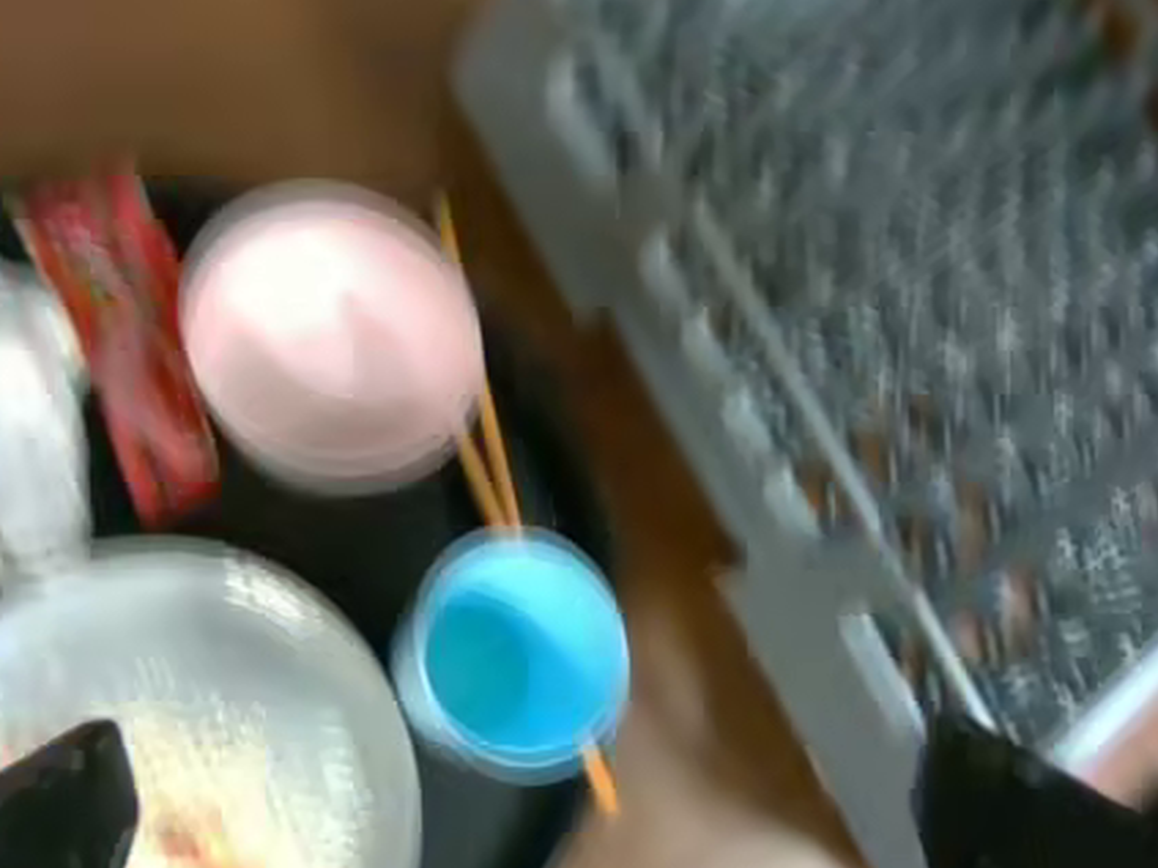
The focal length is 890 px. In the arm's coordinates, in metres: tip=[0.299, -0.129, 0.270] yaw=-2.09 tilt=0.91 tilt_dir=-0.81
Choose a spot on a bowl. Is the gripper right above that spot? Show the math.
Bowl: at (332, 327)
Where the gripper would land: (270, 806)
Error right in the picture ≈ 0.003 m
Error up in the picture ≈ 0.206 m
Picture right, in the arm's axes = (cos(yaw), sin(yaw)) = (cos(-2.09), sin(-2.09)) = (-0.496, -0.868)
Picture up, in the arm's axes = (-sin(yaw), cos(yaw)) = (0.868, -0.496)
Move = error right · picture right + error up · picture up = 0.003 · (-0.496, -0.868) + 0.206 · (0.868, -0.496) = (0.177, -0.105) m
New position = tip + move = (0.299, -0.129) + (0.177, -0.105) = (0.476, -0.234) m
Length of the move = √(0.177² + (-0.105)²) = 0.206 m
Lined up (within 0.02 m)? 0.206 ≥ 0.02, so no
